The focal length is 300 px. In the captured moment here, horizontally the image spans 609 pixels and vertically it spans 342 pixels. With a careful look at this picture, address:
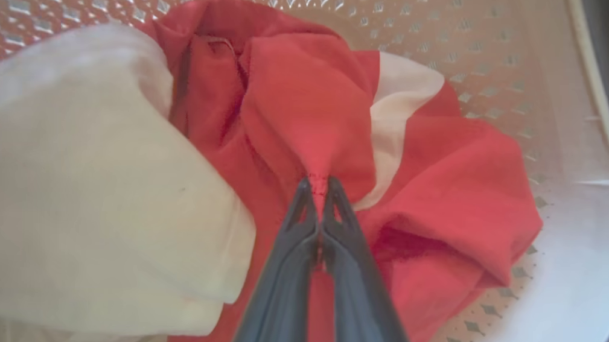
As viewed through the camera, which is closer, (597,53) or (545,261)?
(597,53)

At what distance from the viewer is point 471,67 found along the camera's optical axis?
0.14m

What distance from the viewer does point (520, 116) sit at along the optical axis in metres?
0.13

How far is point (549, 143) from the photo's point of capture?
0.12m

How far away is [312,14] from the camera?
16.6cm

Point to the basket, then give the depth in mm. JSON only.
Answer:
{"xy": [597, 255], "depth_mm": 116}

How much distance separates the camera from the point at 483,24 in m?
0.12

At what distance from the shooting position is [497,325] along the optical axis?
0.443 ft

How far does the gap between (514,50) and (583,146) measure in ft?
0.17

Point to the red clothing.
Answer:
(307, 104)

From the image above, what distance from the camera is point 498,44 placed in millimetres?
124

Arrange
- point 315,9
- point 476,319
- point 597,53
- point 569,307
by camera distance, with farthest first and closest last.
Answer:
point 315,9, point 476,319, point 569,307, point 597,53

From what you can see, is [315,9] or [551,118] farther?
[315,9]

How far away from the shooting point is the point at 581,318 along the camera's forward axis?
115 mm

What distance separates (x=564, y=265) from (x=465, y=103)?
0.298ft

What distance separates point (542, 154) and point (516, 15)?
0.07m

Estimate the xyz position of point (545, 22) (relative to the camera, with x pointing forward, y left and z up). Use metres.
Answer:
(0.106, -0.099, 0.061)

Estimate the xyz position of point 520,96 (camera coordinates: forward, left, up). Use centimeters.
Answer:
(12.8, -10.2, 3.5)

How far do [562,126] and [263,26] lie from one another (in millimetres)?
147
